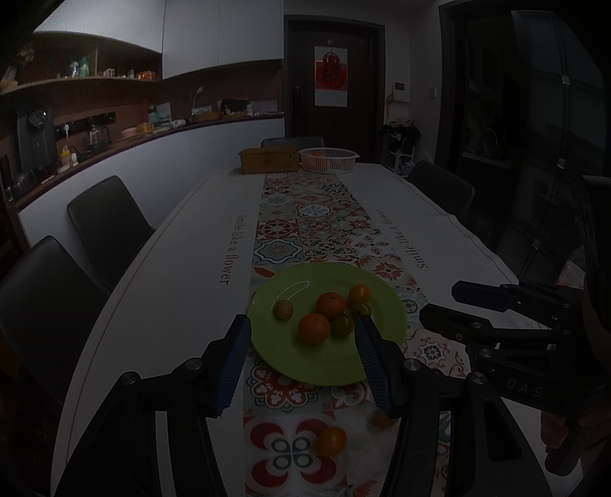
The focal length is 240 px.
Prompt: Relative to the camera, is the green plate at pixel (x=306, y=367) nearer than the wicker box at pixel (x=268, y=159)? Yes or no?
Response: yes

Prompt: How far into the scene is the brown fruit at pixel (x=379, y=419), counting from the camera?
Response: 19.0 centimeters

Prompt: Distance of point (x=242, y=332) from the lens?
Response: 11.2 centimeters

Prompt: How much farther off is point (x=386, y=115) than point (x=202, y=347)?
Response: 161.6 centimeters

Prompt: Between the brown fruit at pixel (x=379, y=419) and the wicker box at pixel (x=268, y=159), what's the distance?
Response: 97.4 centimeters

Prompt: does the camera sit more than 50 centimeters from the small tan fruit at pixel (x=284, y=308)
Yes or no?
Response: no

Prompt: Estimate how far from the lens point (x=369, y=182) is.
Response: 86.1 centimeters

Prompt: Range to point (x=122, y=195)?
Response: 82.1 centimeters

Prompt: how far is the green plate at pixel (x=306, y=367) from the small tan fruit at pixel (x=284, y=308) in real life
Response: 9.0 centimeters

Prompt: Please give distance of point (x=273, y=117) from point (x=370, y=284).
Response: 177.6 centimeters

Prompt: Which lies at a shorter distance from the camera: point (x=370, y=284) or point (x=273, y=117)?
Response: point (x=370, y=284)

